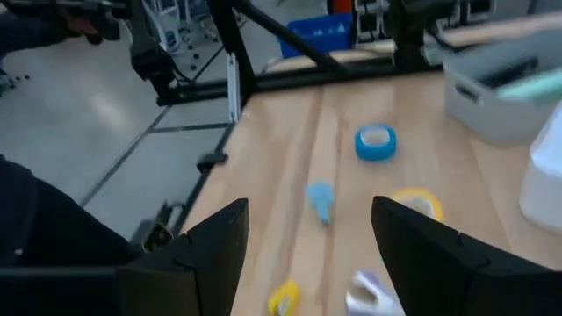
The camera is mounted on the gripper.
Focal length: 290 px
The depth of the surface at (109, 72) is 4058mm.
The depth of the surface at (263, 180) is 467mm.
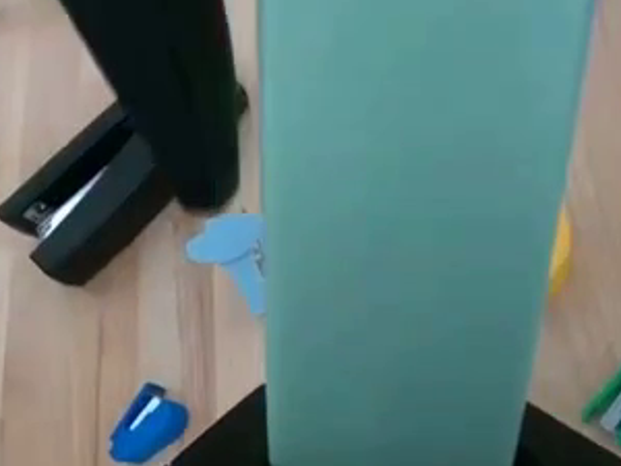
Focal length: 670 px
The depth of the surface at (15, 19) is 496mm.
The depth of the surface at (199, 17) is 68mm.
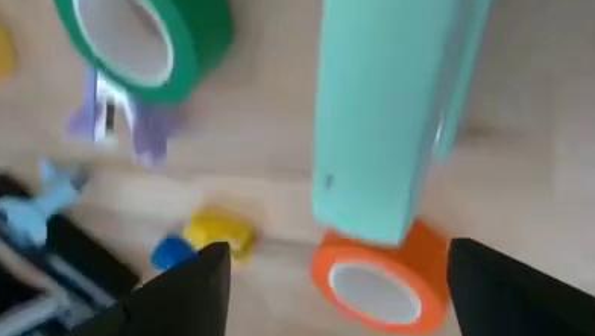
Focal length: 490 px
The depth of the surface at (443, 271) is 199mm.
The depth of the surface at (547, 29) is 132mm.
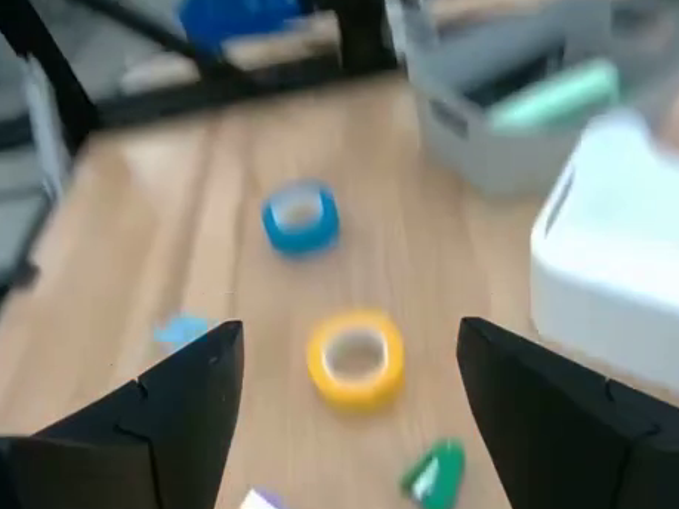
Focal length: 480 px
The depth of the surface at (110, 213) is 483mm.
The depth of the surface at (181, 77) is 608mm.
